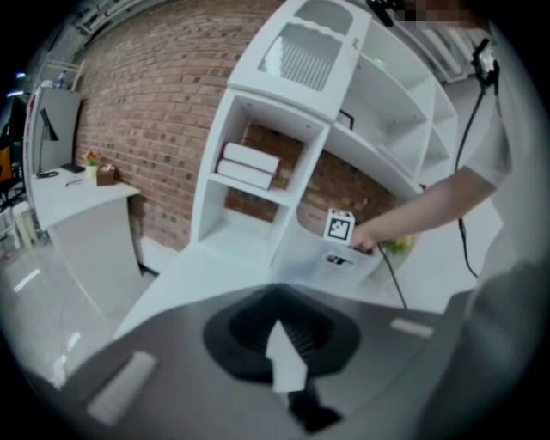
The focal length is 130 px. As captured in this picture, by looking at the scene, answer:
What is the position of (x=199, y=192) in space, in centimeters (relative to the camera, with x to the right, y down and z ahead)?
(-22.8, -8.3, 34.8)

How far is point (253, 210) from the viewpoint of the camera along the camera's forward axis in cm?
68.9

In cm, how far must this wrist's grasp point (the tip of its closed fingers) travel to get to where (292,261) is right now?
19.1

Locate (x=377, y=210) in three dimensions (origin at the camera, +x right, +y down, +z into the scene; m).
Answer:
(0.660, -0.064, 0.719)

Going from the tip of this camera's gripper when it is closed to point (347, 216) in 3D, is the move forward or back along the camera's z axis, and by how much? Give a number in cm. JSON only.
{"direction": "forward", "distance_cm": 18.4}

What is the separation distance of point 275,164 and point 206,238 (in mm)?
363

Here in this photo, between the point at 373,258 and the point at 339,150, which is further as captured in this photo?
the point at 339,150

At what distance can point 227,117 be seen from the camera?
0.282m

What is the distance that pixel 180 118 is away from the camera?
49.0 cm

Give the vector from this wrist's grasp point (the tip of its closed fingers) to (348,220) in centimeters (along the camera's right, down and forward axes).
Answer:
(16.7, -5.4, 18.1)

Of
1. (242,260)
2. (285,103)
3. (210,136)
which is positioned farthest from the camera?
(242,260)

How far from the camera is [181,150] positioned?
0.559 m

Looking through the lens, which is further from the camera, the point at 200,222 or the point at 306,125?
the point at 200,222

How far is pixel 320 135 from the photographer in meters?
0.302

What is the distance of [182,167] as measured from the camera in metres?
0.593

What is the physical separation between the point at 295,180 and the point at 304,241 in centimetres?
26.0

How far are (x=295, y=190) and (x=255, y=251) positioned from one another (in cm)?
28.2

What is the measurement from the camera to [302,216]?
0.606 metres

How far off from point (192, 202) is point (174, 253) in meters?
0.447

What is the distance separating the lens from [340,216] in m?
0.298

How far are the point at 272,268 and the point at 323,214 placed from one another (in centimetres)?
36.1

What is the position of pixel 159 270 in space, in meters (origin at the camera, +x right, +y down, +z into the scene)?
(-0.737, 0.313, 0.621)

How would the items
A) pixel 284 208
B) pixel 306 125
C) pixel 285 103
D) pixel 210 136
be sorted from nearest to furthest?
pixel 285 103
pixel 210 136
pixel 306 125
pixel 284 208

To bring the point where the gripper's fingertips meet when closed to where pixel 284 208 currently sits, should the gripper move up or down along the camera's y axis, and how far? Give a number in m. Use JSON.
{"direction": "up", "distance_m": 0.099}

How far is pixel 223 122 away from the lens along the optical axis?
0.919ft

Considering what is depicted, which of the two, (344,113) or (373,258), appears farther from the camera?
(344,113)

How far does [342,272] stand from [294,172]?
430 millimetres
